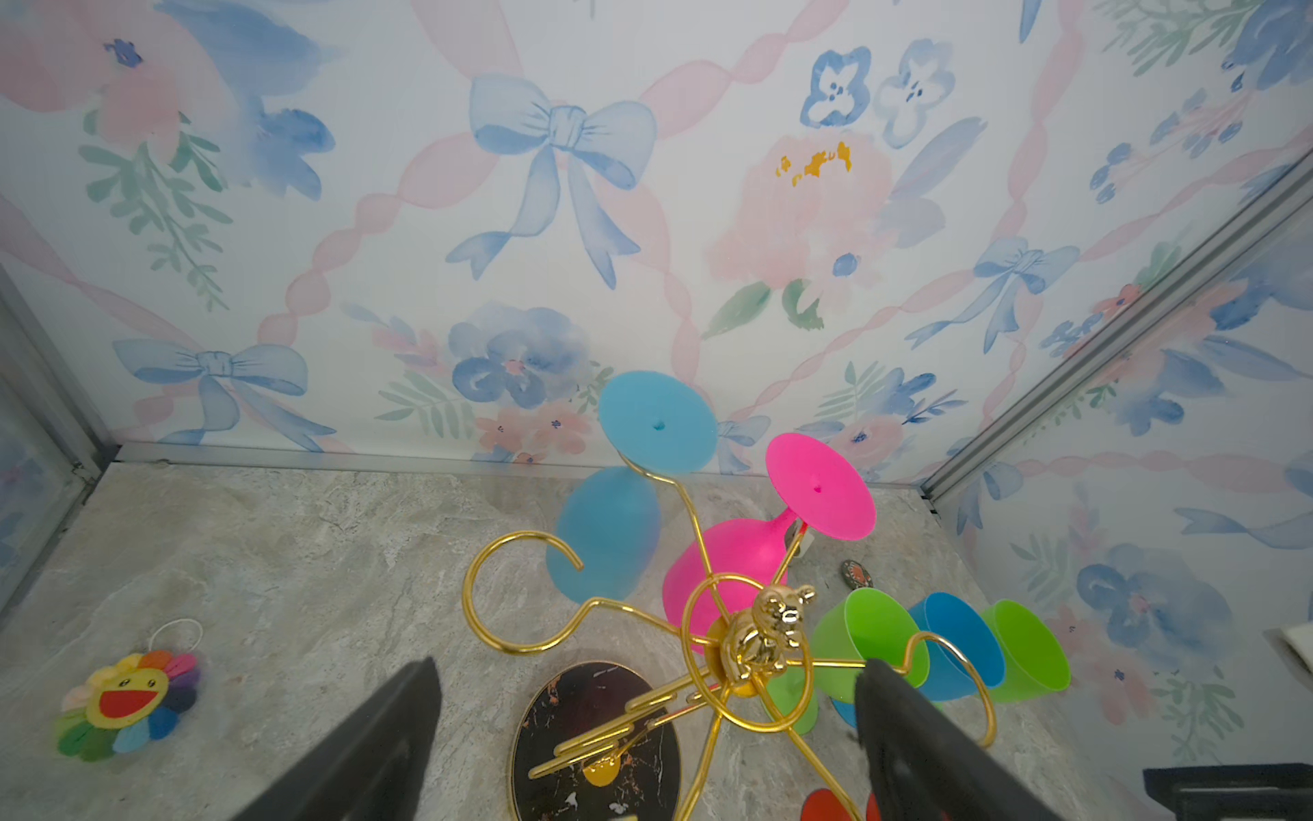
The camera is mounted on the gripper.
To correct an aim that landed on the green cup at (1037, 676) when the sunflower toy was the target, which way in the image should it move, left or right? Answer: Left
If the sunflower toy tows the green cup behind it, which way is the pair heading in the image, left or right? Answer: Left
